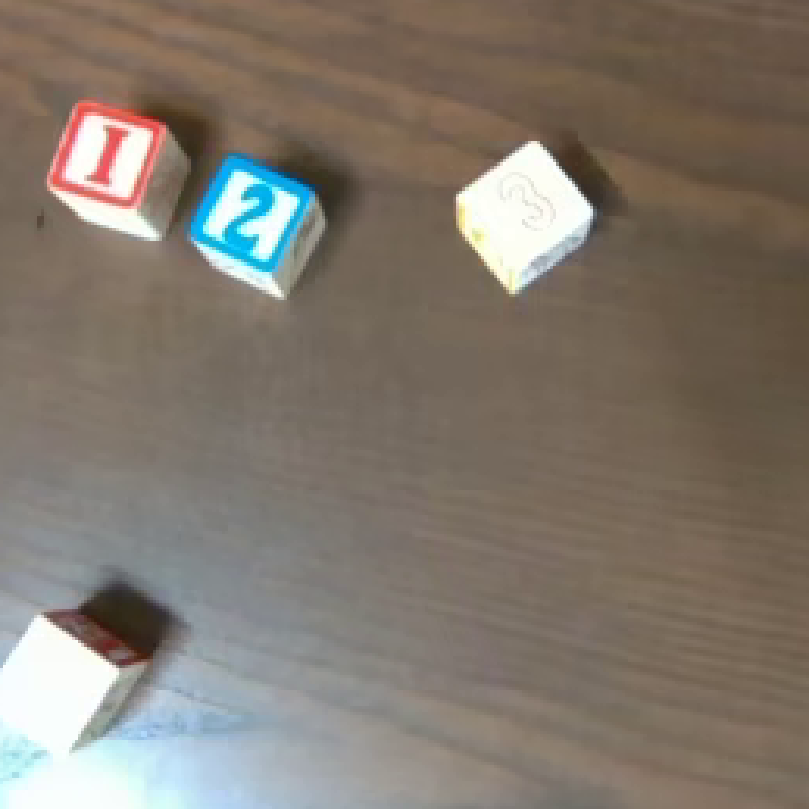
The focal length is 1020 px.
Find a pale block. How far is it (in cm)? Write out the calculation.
Pixel: (70, 673)
Opposite edges: (28, 739), (99, 628)
Size in pixels = √((99 − 28)² + (739 − 628)²) = 132 px
Physical size ≈ 3.6 cm
Distance = focal length × physical size / size in pixels = 1020 × 3.6 / 132 = 27.8 cm
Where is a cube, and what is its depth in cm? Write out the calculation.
Pixel: (523, 207)
Opposite edges: (492, 173), (557, 260)
Size in pixels = √((557 − 492)² + (260 − 173)²) = 109 px
Physical size ≈ 3.3 cm
Distance = focal length × physical size / size in pixels = 1020 × 3.3 / 109 = 30.9 cm
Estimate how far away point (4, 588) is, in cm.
32.7
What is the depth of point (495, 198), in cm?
30.3
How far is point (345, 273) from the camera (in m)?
0.334
